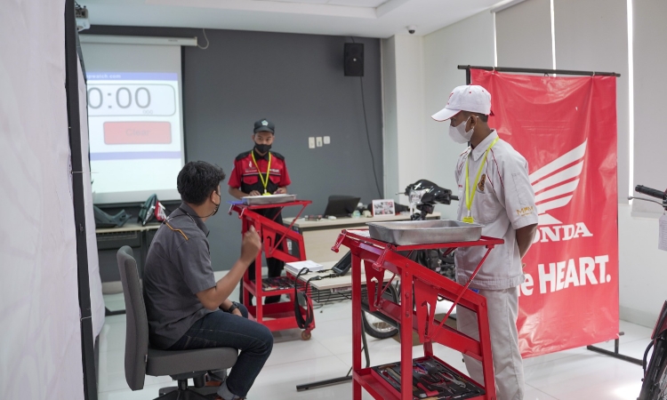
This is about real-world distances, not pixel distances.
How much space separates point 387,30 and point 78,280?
17.6 feet

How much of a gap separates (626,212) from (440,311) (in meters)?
1.73

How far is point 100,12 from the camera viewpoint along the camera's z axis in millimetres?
5363

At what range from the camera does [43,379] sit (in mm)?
1080

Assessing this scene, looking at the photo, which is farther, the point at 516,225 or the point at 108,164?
the point at 108,164

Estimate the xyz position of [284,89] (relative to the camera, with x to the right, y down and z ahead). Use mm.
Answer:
(-632, -1418, 6672)

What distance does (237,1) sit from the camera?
5.45 m

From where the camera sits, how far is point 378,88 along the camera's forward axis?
281 inches

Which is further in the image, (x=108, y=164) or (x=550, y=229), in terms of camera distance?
(x=108, y=164)

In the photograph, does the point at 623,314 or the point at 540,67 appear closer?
the point at 623,314

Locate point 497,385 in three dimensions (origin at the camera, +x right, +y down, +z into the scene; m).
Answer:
(0.74, 0.83, 2.34)

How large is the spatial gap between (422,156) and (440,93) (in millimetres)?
896

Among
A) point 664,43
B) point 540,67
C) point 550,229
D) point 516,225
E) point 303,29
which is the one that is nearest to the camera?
point 516,225

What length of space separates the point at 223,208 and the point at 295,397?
3.69m

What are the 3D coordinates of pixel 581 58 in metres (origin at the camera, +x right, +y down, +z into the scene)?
(2.22, -1.27, 4.68)

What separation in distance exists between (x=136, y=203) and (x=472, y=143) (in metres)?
4.69

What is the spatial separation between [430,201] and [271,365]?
1560 millimetres

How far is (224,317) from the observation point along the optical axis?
2.41 metres

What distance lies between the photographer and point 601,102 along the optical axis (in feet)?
11.1

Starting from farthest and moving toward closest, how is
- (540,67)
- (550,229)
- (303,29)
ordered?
(303,29)
(540,67)
(550,229)

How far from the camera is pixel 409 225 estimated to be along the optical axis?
2.14 m

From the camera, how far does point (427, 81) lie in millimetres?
6852

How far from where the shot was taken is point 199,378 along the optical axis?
2.58 metres
